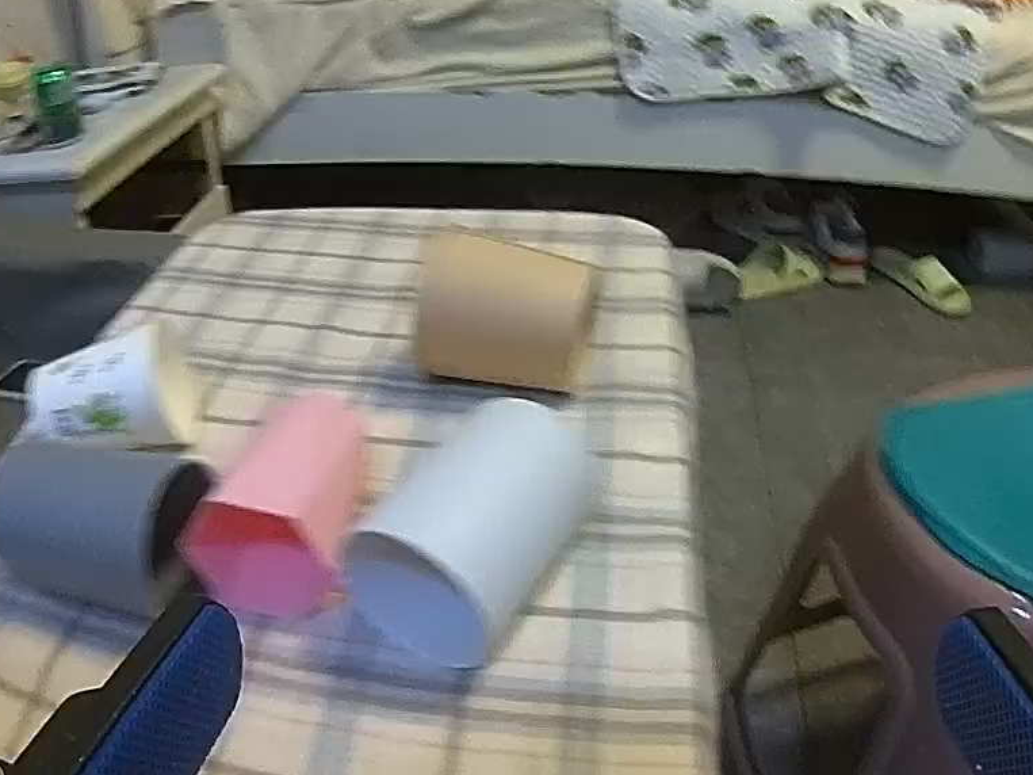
Query: If a horizontal line sweeps down the photo from its top edge, which would it touch first, the tan cup seen at [505, 313] or the white cup seen at [444, 564]?
Result: The tan cup.
Query: Moving straight from the camera at a steady speed, which of the white cup seen at [444, 564] or the tan cup seen at [505, 313] would be reached later?
Result: The tan cup.
Query: If the robot must leave behind whichever item appears nearer the top of the photo, which of the white cup seen at [444, 564] or the tan cup seen at [505, 313] does it take?
Result: The white cup.
